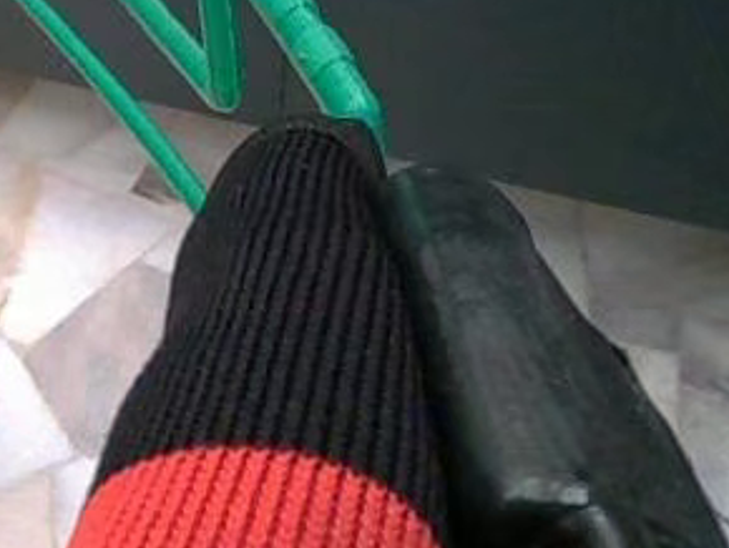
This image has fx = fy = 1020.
the spot at x=340, y=323 depth estimate (m): 0.066
nearer the camera, the spot at x=8, y=302 or the spot at x=290, y=506: spot at x=290, y=506
the spot at x=222, y=353 compared to the spot at x=682, y=388, nearer: spot at x=222, y=353
distance camera to the spot at x=418, y=250 (m): 0.079
the spot at x=232, y=174 range from camera (m): 0.084
Euclidean the spot at x=682, y=388–the spot at x=232, y=174 (m): 1.097
